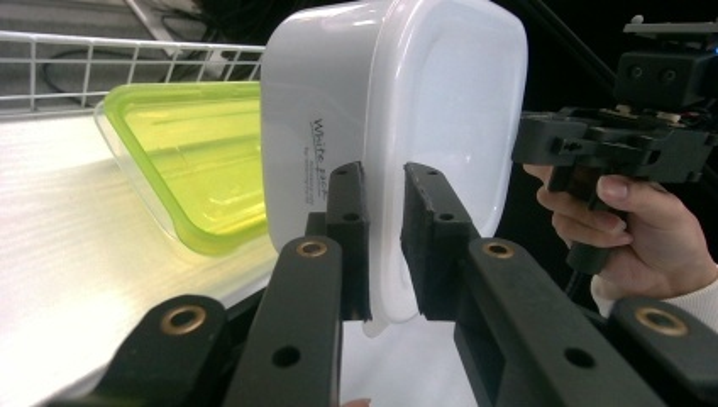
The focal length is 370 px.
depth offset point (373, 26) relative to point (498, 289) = 48 mm
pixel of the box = (398, 109)
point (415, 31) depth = 107 mm
